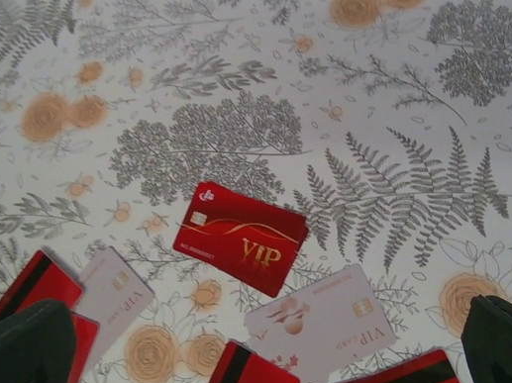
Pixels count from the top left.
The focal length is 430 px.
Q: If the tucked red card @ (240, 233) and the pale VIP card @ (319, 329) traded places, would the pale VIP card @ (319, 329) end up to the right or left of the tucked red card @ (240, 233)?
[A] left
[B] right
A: [A]
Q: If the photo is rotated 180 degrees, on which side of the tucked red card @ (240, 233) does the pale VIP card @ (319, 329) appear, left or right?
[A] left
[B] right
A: [A]
